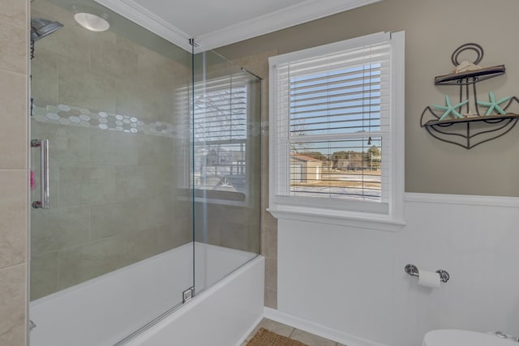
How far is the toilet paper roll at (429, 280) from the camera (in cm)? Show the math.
Edges: (418, 278), (440, 279)
Actual size ~ 13.3 cm
Size in pixels = sqrt((440 - 418)**2 + (279 - 278)**2) = 22 px
Focal length ~ 260 px
Distance from the camera = focal length * actual size / size in pixels = 260 * 13.3 / 22 = 157.2 cm
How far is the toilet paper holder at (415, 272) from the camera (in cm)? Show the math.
Edges: (404, 268), (449, 277)
Actual size ~ 28.4 cm
Size in pixels = sqrt((449 - 404)**2 + (277 - 268)**2) = 46 px
Distance from the camera = focal length * actual size / size in pixels = 260 * 28.4 / 46 = 160.5 cm
